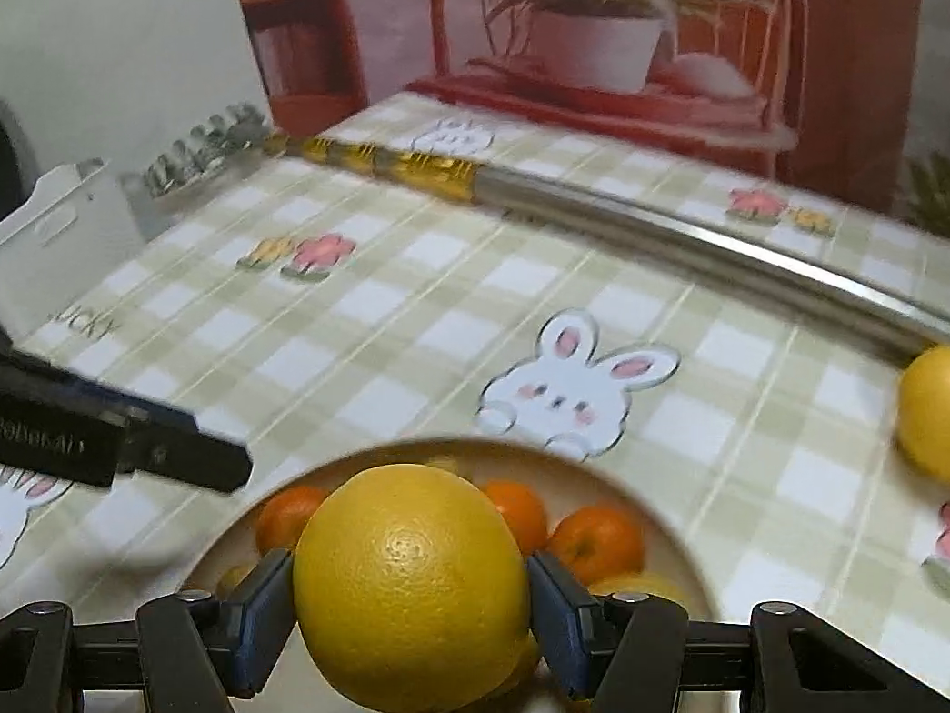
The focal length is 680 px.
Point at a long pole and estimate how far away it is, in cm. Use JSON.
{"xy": [763, 266], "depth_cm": 36.4}
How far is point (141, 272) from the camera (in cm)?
53.5
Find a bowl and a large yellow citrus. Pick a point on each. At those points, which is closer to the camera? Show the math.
Bowl: at (685, 567), depth ≈ 23.9 cm
Large yellow citrus: at (413, 586), depth ≈ 11.8 cm
Compare the depths: 11.8 < 23.9
Closer: large yellow citrus
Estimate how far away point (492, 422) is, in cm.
34.0
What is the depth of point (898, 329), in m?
0.313
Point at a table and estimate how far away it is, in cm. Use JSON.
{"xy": [354, 334], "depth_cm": 41.3}
